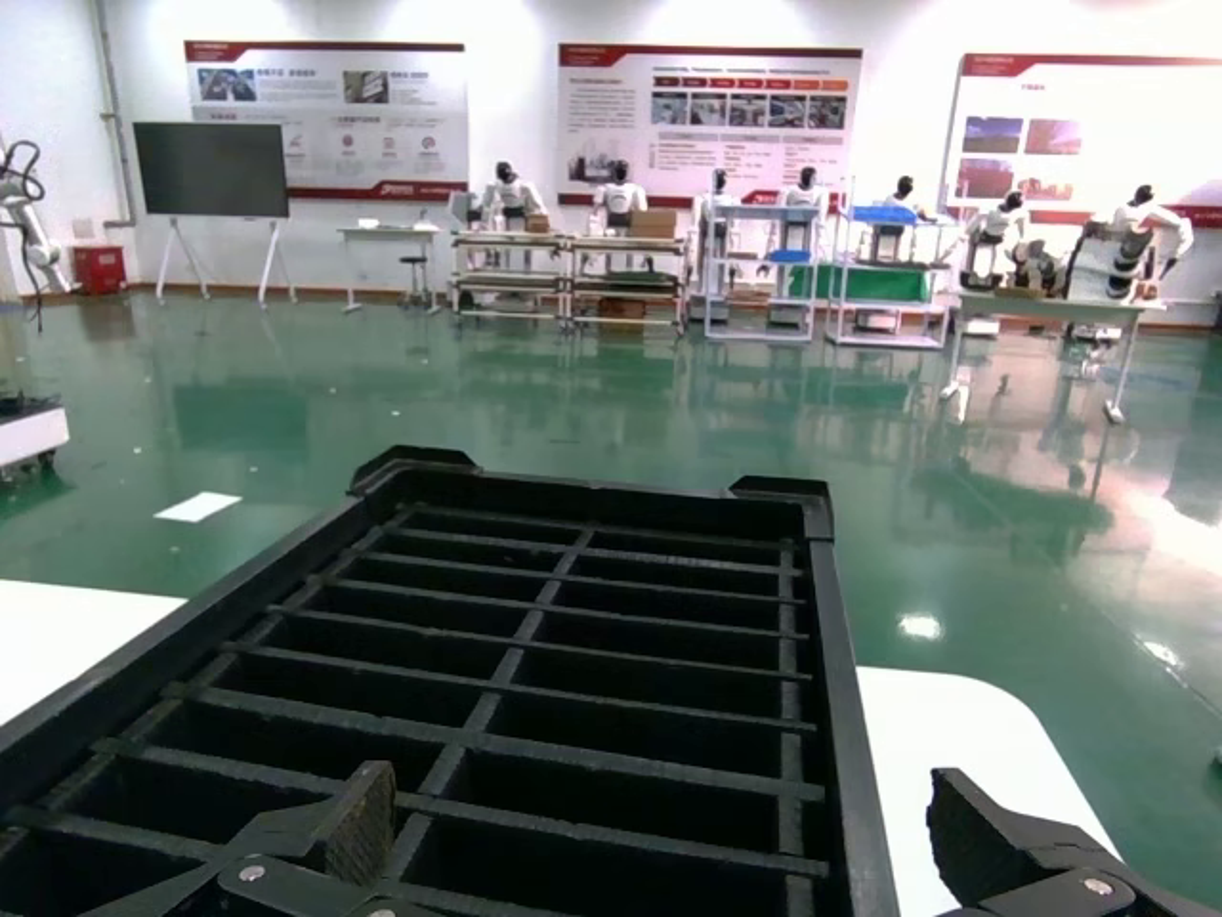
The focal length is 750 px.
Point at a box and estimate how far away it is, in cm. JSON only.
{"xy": [100, 272], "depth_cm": 674.0}
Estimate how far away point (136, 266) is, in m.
7.015
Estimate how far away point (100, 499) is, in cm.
272.6
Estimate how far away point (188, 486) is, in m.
2.873
